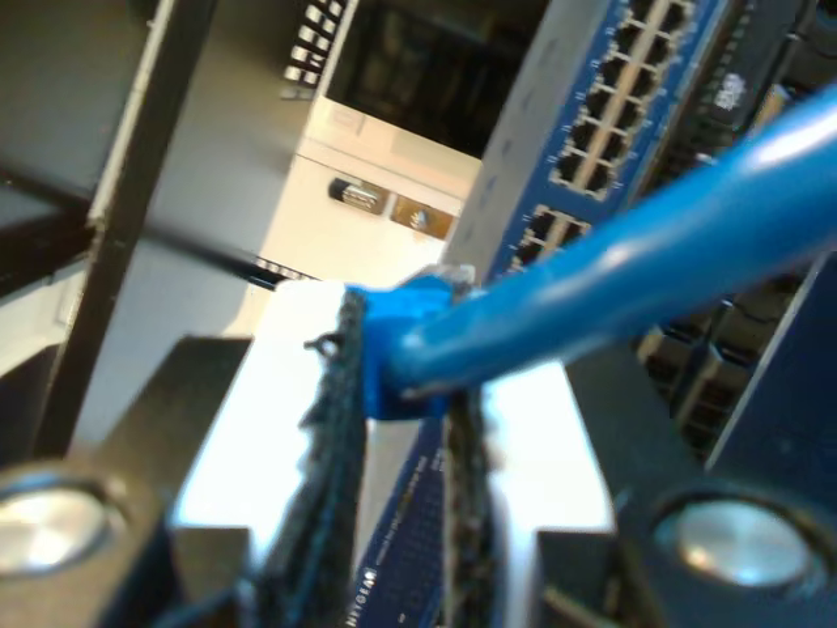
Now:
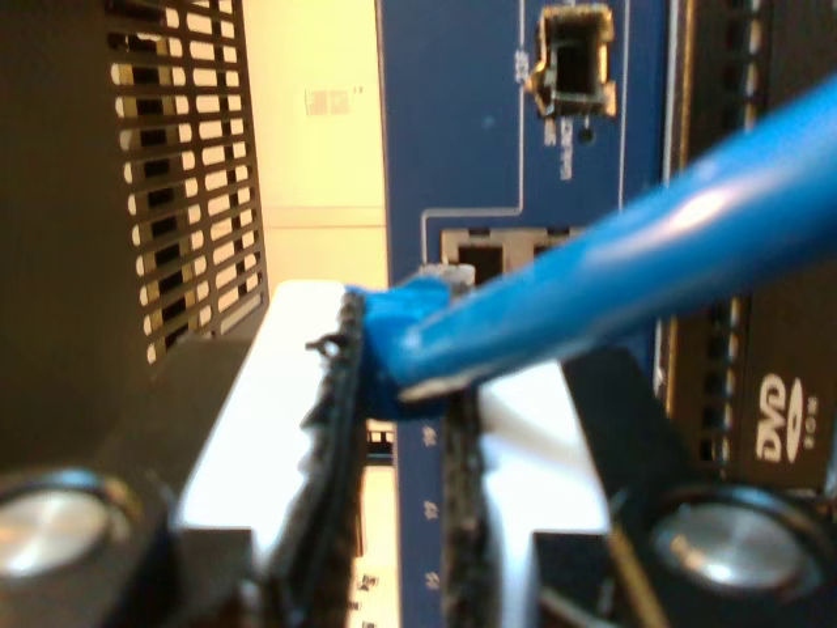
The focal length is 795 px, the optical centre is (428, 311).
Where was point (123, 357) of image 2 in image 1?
[277, 64]
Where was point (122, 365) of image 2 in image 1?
[275, 68]
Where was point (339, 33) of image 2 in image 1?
out of view
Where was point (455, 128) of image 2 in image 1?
out of view
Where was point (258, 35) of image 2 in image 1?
out of view
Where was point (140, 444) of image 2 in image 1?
on the gripper
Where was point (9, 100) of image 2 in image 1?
out of view
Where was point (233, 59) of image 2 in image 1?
out of view
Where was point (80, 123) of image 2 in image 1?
out of view
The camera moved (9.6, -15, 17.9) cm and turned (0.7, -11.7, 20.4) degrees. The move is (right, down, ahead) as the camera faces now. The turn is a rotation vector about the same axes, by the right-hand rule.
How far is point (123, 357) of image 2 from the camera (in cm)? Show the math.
Match in image 1: (277, 64)
Lens distortion: small
Corrected for the turn = (277, 64) rotated by (-0.7, 11.7, -20.4) degrees = (366, 119)
Disparity in x = 366 − 123 = 243 px
Pixels from centre = 366 − 428 = -62 px
Depth = (focal length × move right − pixels from centre × move ahead) ÷ disparity = (795 × 9.6 − (-62) × 17.9) ÷ 243 = (7632 − (-1109.8)) ÷ 243 = 8741.8 ÷ 243 = 36.0 cm
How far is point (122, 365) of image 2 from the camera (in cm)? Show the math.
Match in image 1: (275, 68)
Lens distortion: small
Corrected for the turn = (275, 68) rotated by (-0.7, 11.7, -20.4) degrees = (365, 123)
Disparity in x = 365 − 122 = 243 px
Pixels from centre = 365 − 428 = -63 px
Depth = (focal length × move right − pixels from centre × move ahead) ÷ disparity = (795 × 9.6 − (-63) × 17.9) ÷ 243 = (7632 − (-1127.7)) ÷ 243 = 8759.7 ÷ 243 = 36.0 cm
